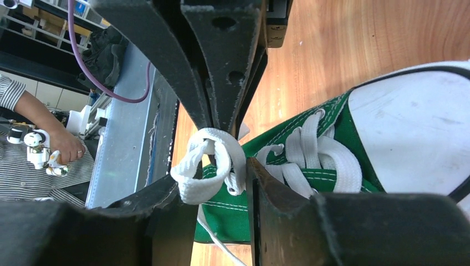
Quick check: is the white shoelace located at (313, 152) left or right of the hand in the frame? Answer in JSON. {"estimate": "right"}
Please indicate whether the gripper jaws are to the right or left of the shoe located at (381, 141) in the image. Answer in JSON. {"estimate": "left"}
